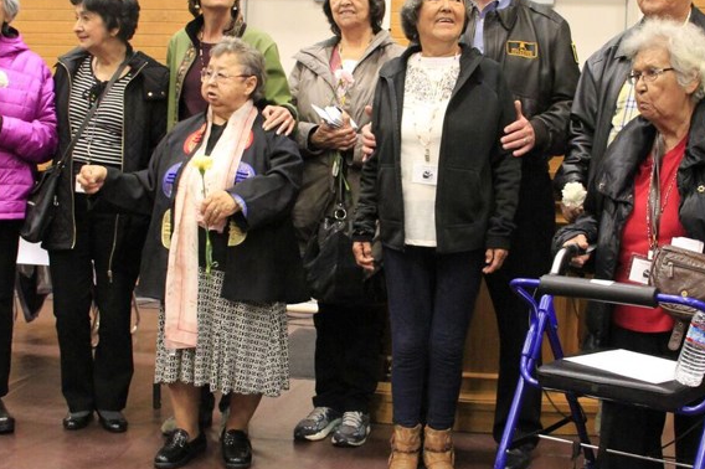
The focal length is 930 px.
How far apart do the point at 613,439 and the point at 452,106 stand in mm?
1171

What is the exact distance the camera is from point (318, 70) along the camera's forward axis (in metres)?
3.67

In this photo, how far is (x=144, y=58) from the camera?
377cm

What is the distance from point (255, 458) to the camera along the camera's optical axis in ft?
11.6

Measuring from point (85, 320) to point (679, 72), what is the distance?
248 cm

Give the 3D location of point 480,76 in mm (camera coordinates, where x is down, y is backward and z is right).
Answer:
(-535, -3106, 434)

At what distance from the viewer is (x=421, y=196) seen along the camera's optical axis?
310cm

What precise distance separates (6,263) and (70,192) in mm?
403

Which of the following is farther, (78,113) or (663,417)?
(78,113)

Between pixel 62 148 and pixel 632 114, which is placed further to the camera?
pixel 62 148

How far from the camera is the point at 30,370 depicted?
488 cm

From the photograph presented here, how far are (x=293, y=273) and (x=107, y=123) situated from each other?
1.01m

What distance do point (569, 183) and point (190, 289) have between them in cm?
135

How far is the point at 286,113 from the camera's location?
3398mm

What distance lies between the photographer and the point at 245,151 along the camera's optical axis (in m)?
3.32

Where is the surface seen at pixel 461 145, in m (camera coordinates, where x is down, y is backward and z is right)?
(-0.29, -3.03, 0.36)

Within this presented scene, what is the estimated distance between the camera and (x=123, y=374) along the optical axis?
3.84 meters

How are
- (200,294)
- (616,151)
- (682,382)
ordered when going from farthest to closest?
(200,294) > (616,151) > (682,382)

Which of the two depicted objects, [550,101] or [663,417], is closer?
[663,417]

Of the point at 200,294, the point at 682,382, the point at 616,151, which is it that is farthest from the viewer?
the point at 200,294

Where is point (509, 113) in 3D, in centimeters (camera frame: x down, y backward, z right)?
(-41, -313, 54)

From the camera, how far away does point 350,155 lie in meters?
3.63

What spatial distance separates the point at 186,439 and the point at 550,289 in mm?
1628
